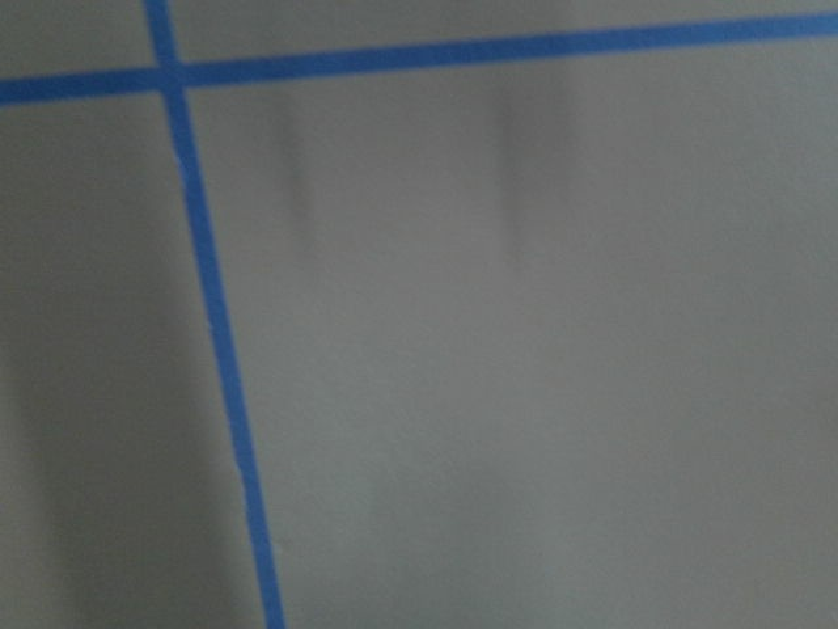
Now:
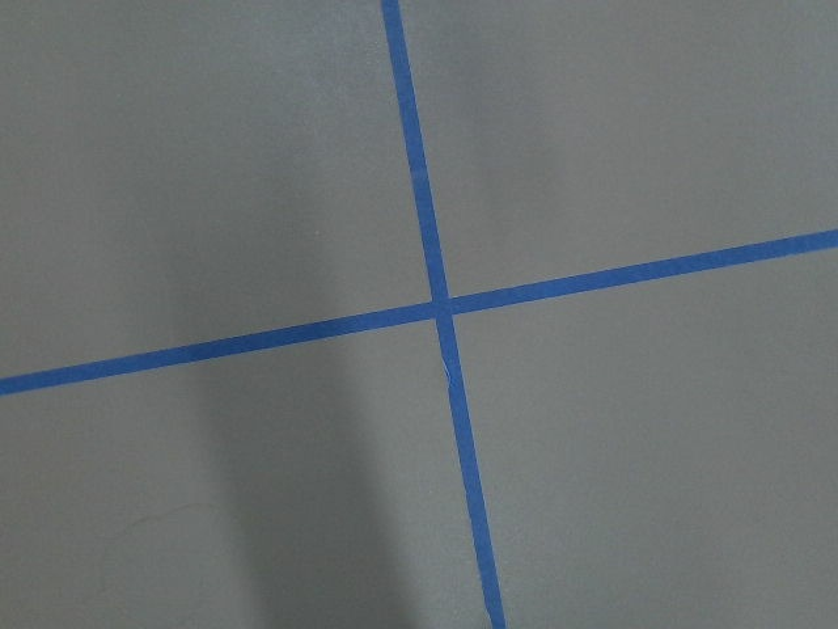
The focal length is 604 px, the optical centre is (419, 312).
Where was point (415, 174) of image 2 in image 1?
out of view
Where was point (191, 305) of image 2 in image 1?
out of view
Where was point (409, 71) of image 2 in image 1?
out of view
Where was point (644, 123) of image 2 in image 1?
out of view
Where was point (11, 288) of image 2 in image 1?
out of view
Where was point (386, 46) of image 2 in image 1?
out of view
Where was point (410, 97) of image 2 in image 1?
out of view
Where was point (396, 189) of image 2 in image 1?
out of view
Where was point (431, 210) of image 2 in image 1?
out of view
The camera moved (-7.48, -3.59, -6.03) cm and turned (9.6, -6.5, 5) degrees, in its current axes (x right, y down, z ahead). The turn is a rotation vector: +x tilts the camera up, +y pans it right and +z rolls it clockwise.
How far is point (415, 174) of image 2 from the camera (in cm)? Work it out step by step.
Match in image 1: out of view, so can't triangulate
Depth by eye: about 35.0 cm
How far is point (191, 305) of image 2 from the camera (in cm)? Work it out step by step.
Match in image 1: out of view, so can't triangulate
Depth by eye: about 35.6 cm
